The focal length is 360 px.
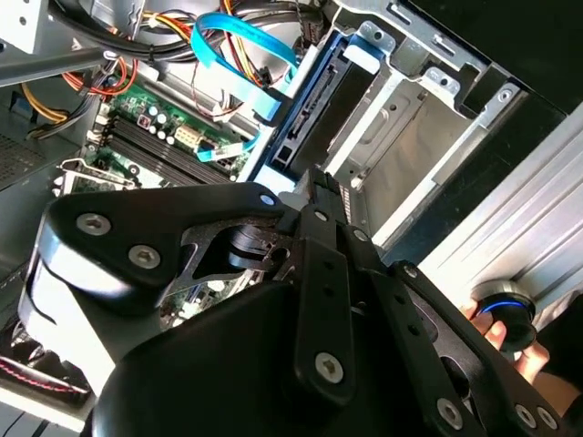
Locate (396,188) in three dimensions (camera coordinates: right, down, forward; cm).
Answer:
(7.9, -2.1, 26.7)

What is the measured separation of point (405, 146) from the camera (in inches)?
11.53

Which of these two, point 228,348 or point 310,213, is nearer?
point 228,348

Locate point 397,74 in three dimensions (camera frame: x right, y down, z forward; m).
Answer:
(0.048, -0.064, 0.162)

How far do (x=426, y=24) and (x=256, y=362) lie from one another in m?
0.139

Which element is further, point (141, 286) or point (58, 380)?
point (58, 380)

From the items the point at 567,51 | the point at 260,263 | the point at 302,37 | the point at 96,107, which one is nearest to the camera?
the point at 260,263

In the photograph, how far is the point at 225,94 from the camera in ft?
0.967

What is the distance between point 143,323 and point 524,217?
38.9 cm

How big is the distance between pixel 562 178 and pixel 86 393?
1.569 ft

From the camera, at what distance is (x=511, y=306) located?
14.77 inches

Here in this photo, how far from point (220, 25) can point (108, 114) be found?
188mm

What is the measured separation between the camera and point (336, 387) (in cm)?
6.2

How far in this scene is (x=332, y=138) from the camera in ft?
0.598

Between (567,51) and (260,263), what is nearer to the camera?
(260,263)

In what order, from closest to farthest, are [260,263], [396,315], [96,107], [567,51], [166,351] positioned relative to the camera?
1. [166,351]
2. [396,315]
3. [260,263]
4. [567,51]
5. [96,107]

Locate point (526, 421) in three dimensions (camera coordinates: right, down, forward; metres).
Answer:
(0.053, 0.045, 0.079)

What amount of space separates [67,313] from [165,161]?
11.54 inches

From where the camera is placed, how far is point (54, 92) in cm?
33.6

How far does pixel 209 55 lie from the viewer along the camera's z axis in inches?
5.61

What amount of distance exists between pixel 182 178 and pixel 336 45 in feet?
0.750

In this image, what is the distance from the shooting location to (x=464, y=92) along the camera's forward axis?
0.503ft

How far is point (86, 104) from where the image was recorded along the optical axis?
321 millimetres
